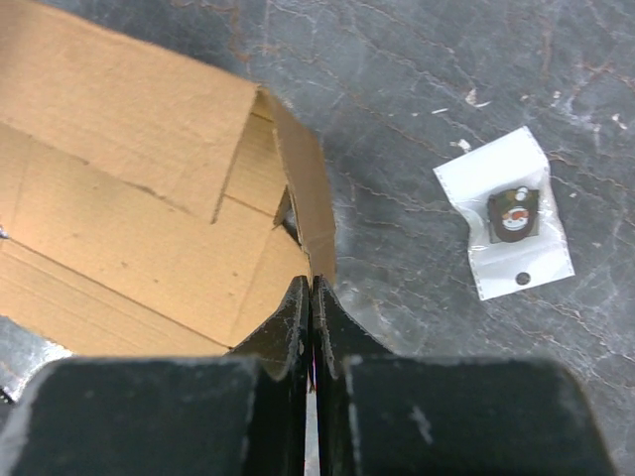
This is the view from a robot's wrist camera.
> When the cardboard at column 155, row 171 is moved to the small plastic bag at column 497, row 183, does it go right or left in the photo?
right
> The cardboard at column 155, row 171 is fixed. To meet it, should the small plastic bag at column 497, row 183 go farther from the camera or closer to the camera? Reply with one of those two words.
closer
